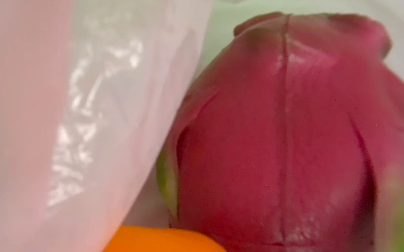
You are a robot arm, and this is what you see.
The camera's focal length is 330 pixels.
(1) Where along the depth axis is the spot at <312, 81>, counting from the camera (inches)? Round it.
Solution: The spot at <312, 81> sits about 4 inches away.
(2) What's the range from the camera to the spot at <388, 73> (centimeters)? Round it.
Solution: Roughly 11 centimeters from the viewpoint.
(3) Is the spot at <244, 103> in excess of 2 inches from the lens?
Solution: Yes
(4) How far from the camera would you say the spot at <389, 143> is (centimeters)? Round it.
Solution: 10 centimeters or so.
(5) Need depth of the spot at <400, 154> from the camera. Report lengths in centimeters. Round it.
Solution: Depth: 10 centimeters.
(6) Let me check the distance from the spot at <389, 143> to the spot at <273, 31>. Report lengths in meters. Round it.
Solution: roughly 0.04 meters
